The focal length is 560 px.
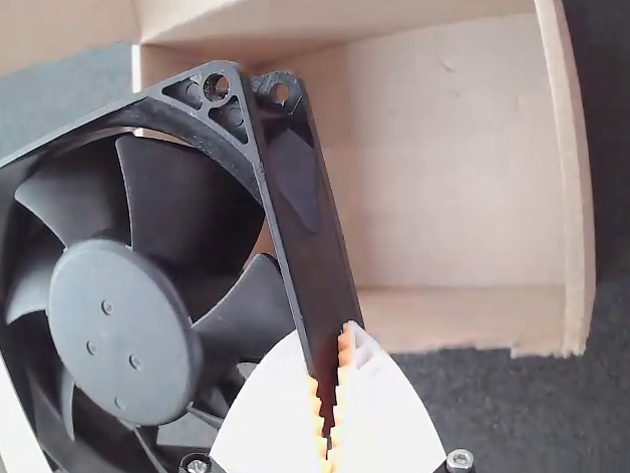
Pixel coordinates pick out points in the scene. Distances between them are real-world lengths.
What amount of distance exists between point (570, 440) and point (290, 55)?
247mm

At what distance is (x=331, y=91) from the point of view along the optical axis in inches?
10.99

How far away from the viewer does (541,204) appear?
0.229 meters

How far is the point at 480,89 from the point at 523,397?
0.483 feet

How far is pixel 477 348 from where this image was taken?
251 mm

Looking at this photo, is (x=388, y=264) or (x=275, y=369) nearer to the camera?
(x=275, y=369)

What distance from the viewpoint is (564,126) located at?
5.43 inches

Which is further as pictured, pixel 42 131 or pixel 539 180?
pixel 42 131

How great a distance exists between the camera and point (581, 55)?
20.9 cm

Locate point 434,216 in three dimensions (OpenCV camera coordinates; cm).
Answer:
(5.7, -1.0, 25.7)

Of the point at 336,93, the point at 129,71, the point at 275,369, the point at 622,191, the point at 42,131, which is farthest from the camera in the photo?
the point at 42,131

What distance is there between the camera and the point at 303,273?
13.8 centimetres

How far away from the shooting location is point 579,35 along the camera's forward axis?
0.207 metres

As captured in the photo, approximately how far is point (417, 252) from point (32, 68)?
413 mm

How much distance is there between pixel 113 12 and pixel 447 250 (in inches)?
7.42

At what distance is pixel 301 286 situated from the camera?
136 mm

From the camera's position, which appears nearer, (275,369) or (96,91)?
(275,369)

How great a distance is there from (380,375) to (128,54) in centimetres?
32.4

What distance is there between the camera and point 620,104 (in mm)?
202

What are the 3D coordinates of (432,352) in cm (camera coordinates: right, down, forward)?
(5.8, 5.7, 26.4)

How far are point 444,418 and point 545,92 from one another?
0.167 metres

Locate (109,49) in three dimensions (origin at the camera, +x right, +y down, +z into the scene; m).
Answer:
(-0.159, -0.145, 0.377)

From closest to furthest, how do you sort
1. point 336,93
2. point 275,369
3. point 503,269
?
point 275,369 < point 503,269 < point 336,93
